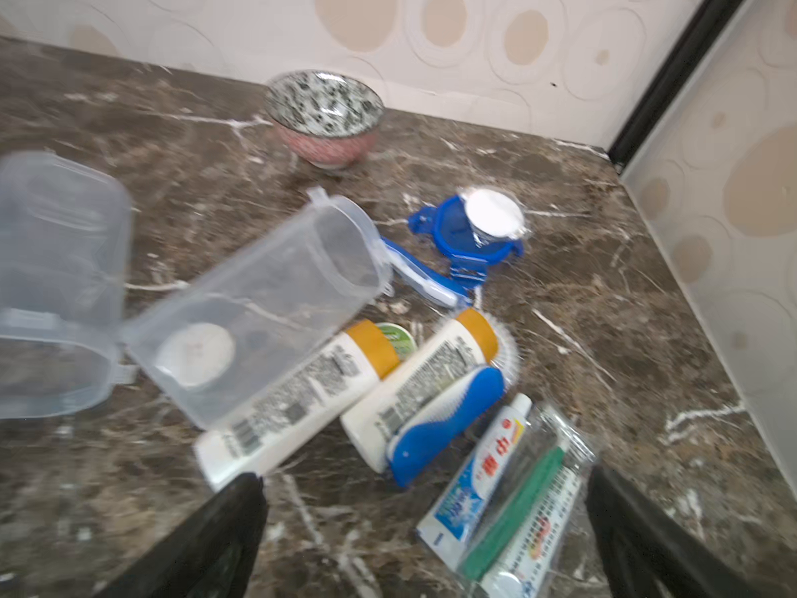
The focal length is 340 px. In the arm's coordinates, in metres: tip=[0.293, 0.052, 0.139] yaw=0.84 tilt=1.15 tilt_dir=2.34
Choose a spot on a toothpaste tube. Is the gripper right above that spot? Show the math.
Toothpaste tube: pixel (448, 526)
Going straight down, the gripper lands at: (391, 537)
Gap right in the image ≈ 0.034 m
Gap up in the image ≈ 0.006 m
Image right, in the arm's axes = (cos(yaw), sin(yaw)) = (cos(0.84), sin(0.84)) = (0.667, 0.745)
Image up, in the arm's axes = (-sin(yaw), cos(yaw)) = (-0.745, 0.667)
Move = gap right · image right + gap up · image up = 0.034 · (0.667, 0.745) + 0.006 · (-0.745, 0.667) = (0.018, 0.029) m
Goal = tip + move = (0.293, 0.052) + (0.018, 0.029) = (0.311, 0.081) m
Distance to move = √(0.018² + 0.029²) = 0.034 m
Lined up (within 0.02 m)? 0.034 ≥ 0.02, so no
